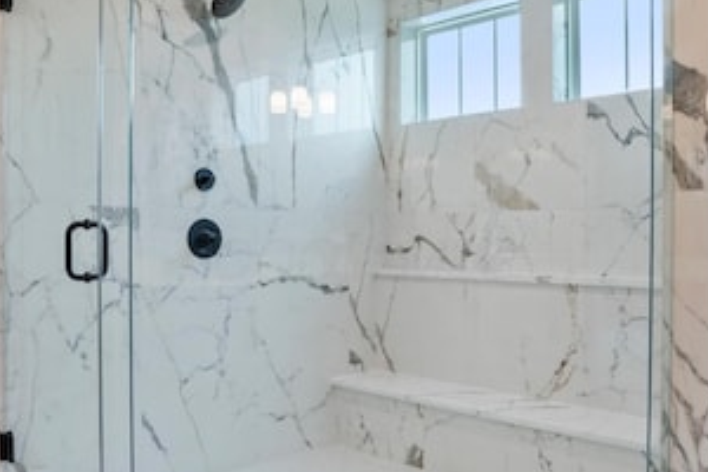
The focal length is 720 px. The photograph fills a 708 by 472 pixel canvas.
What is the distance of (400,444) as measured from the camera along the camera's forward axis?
9.80ft

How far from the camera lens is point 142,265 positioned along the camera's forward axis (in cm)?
272

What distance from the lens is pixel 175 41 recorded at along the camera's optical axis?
285cm

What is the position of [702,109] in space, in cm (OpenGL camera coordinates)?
(87, 31, -179)

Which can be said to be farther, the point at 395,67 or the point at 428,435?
the point at 395,67

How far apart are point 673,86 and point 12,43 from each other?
6.91ft

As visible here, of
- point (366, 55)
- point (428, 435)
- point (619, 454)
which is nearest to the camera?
point (619, 454)

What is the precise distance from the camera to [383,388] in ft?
10.2

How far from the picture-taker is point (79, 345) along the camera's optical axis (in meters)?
2.38

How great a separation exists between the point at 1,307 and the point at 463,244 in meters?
1.90

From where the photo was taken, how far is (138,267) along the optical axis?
270cm

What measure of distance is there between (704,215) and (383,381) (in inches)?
69.5

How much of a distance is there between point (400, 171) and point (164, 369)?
1457mm

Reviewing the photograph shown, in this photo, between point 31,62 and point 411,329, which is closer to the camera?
point 31,62

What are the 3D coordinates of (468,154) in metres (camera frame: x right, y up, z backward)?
(0.52, 0.37, -3.27)

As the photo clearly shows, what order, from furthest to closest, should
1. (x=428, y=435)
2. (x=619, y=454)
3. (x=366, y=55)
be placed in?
(x=366, y=55) > (x=428, y=435) > (x=619, y=454)

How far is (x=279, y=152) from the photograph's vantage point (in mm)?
3153

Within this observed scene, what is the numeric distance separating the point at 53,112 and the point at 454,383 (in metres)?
1.95

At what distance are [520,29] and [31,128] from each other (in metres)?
2.03

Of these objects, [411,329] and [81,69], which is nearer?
[81,69]

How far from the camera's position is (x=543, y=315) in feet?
9.70

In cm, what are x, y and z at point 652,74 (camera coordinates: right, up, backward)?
(82, 44, -196)

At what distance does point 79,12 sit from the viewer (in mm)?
2411
